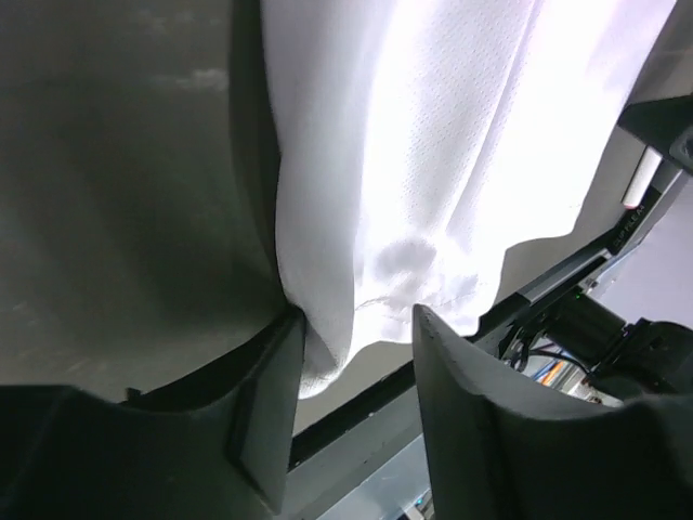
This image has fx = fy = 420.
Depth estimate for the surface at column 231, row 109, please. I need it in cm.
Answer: 8.7
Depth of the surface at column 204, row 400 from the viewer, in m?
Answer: 0.069
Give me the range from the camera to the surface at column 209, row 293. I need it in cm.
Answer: 11.6
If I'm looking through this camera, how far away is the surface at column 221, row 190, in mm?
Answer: 98
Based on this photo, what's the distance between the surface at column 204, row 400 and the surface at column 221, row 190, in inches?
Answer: 1.9
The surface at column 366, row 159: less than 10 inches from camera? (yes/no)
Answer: yes
